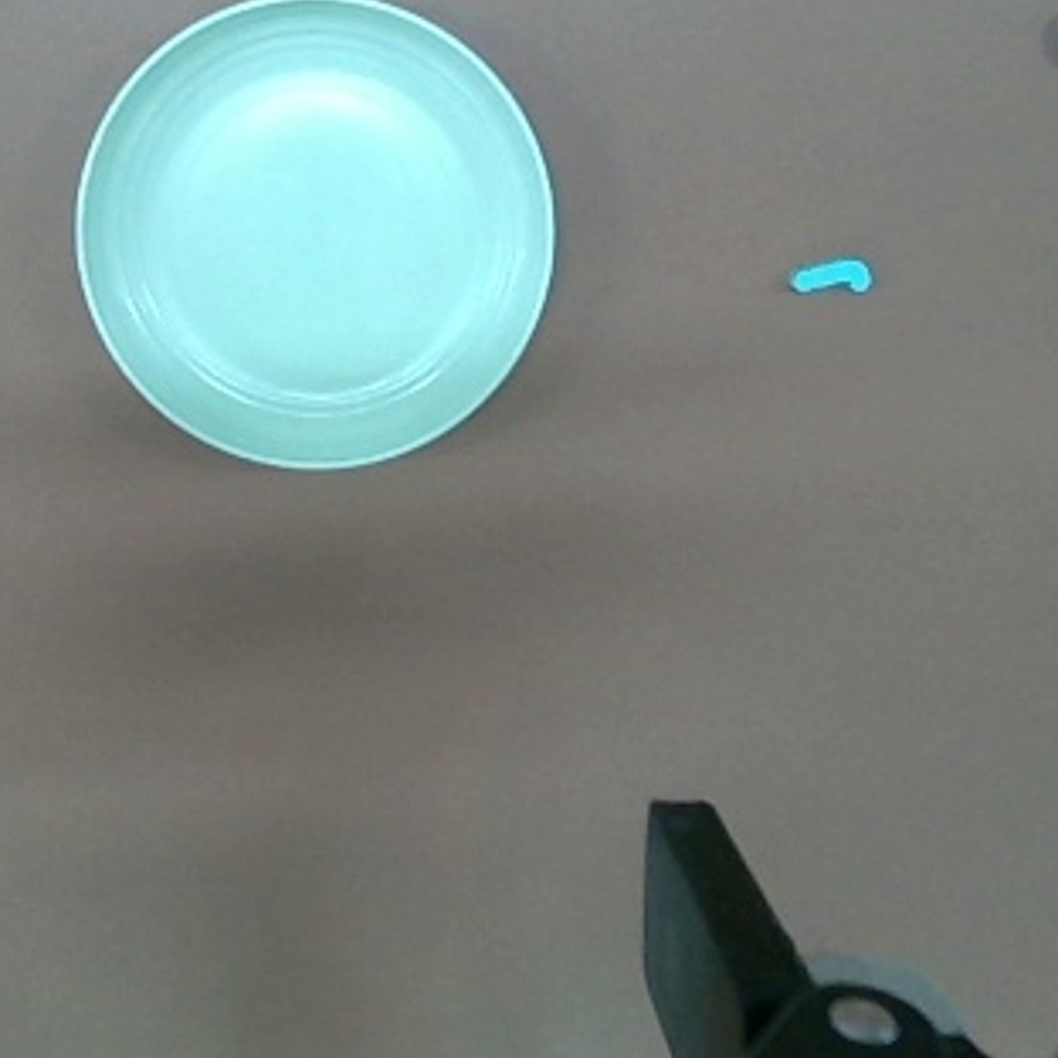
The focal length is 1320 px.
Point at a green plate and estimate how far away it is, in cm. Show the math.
Location: (317, 201)
Endpoints: (79, 230), (551, 230)
Apparent span = 551 - 79 = 472 px
Real span ≈ 19.4 cm
Distance = focal length · real span / apparent span = 1320 · 19.4 / 472 = 54.3 cm
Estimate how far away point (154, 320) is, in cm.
56.1
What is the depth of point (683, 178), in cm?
56.2
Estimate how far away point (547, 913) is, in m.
0.626
